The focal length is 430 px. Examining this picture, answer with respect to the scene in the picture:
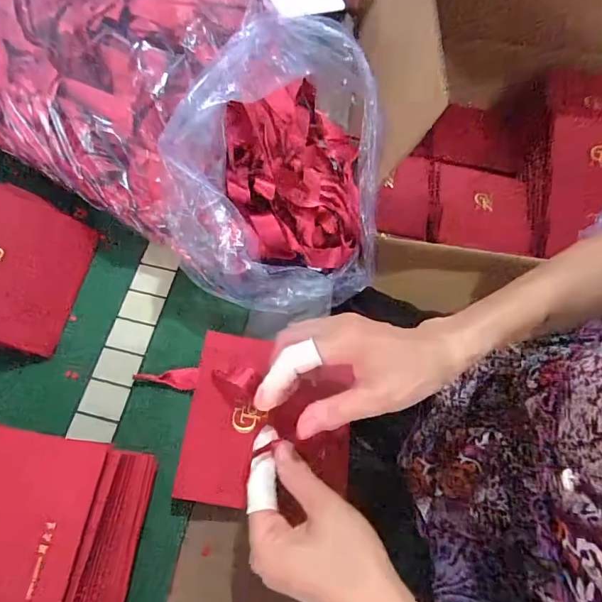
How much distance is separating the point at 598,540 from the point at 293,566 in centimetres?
16.8

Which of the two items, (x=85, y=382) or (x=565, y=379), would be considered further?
(x=85, y=382)

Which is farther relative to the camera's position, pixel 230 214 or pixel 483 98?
pixel 483 98

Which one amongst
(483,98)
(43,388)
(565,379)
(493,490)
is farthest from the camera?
(483,98)

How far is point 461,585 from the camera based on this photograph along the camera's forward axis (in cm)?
38.7

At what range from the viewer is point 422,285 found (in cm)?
55.1

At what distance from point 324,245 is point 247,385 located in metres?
0.166

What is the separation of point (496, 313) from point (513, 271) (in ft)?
0.708

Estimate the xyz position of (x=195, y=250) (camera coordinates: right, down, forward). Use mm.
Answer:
(-97, -46, 382)

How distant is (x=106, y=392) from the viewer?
37.8cm

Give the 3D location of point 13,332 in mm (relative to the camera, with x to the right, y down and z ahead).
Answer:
(-261, 29, 367)

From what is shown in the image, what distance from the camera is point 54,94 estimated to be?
37.7 centimetres

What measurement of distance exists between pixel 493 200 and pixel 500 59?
0.217m

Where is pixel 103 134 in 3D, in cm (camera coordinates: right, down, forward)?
(-18.3, -15.3, 37.7)

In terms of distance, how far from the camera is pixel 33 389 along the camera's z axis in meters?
0.368

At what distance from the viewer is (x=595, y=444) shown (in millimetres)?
272

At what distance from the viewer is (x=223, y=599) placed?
33.6 centimetres

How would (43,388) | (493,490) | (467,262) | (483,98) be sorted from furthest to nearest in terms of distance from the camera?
(483,98)
(467,262)
(493,490)
(43,388)

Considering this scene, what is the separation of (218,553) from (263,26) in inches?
17.83

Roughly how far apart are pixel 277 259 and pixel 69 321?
21.1 centimetres

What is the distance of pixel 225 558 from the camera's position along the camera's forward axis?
0.345 metres

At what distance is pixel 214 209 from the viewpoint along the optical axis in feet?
1.168
